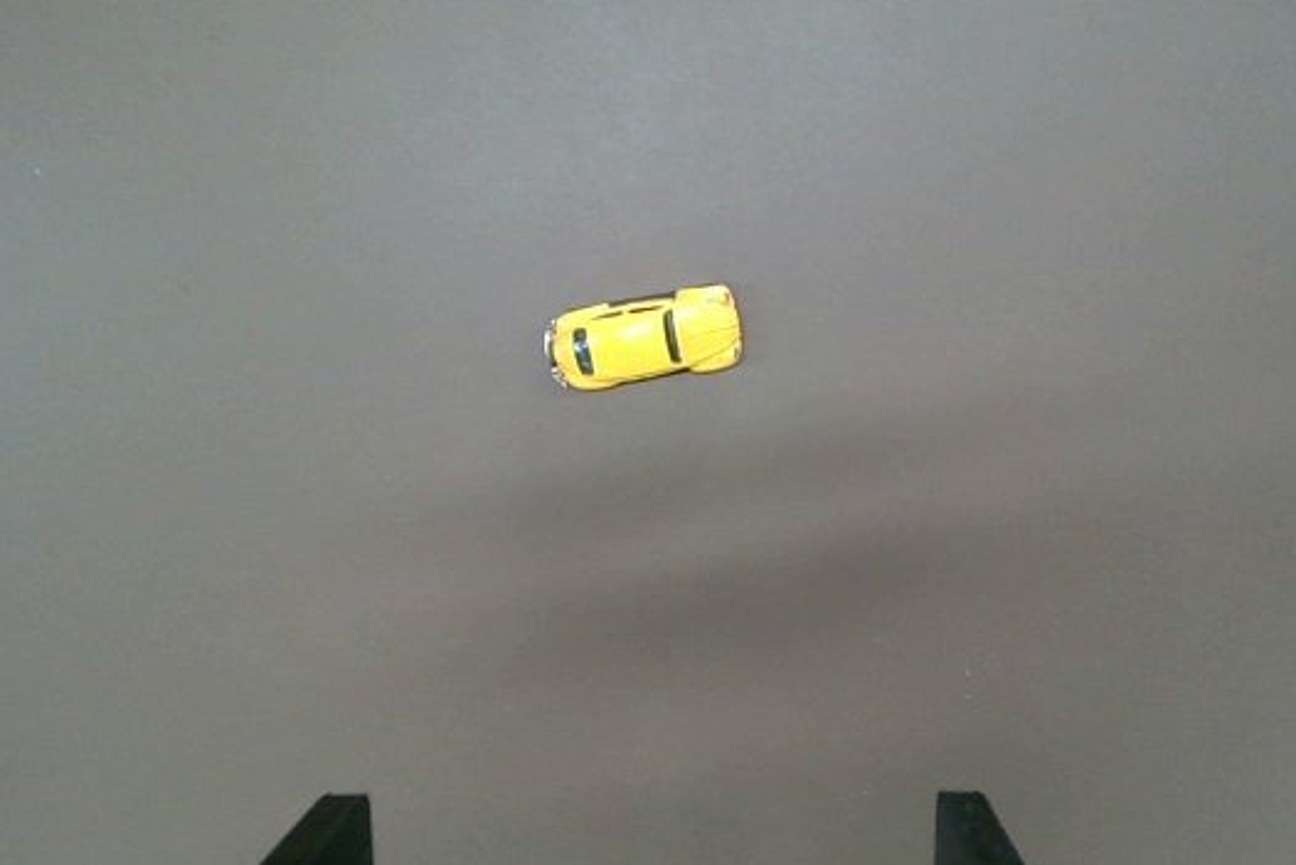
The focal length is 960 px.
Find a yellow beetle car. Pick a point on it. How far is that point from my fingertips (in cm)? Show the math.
Where the fingertips would meet: pixel (657, 808), depth ≈ 16.4 cm
Yellow beetle car: pixel (641, 338), depth ≈ 52.0 cm
Forward = object depth - fingertip depth = 52.0 - 16.4 = 35.6 cm
Right of the fingertips ≈ -3.1 cm
Down from the fingertips ≈ -12.1 cm
Distance = √(forward² + right² + down²) = √(35.6² + (-3.1)² + (-12.1)²) = 37.7 cm
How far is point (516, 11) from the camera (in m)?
0.51
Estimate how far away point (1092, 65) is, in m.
0.52
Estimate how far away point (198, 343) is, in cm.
54.7
